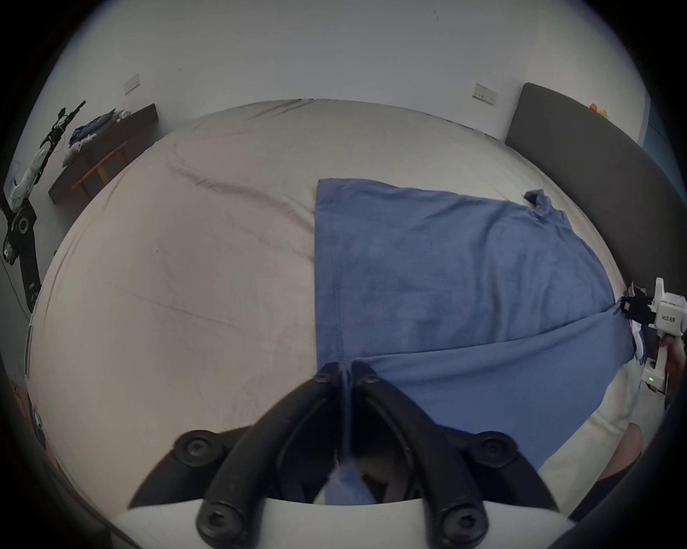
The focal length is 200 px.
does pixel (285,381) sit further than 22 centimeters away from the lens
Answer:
no
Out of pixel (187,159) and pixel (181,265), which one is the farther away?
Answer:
pixel (187,159)
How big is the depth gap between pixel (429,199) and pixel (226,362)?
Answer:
12.7 centimeters
